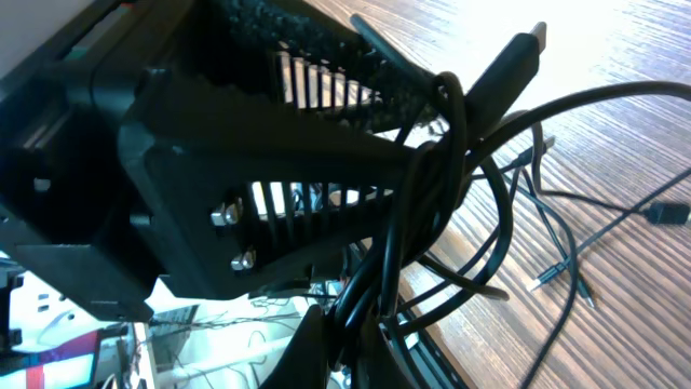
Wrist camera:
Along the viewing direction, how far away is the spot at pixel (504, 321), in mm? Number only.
330
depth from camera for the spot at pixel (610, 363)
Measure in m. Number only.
0.268
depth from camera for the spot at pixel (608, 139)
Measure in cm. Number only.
26.9
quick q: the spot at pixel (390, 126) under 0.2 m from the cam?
yes
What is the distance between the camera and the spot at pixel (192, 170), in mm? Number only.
62
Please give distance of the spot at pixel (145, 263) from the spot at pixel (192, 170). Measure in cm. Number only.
3.6
